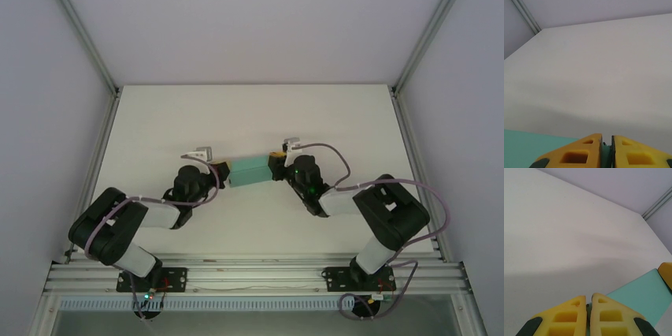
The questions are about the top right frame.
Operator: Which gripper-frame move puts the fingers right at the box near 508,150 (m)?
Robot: 0.083 m left; 0.030 m down; 0.021 m forward
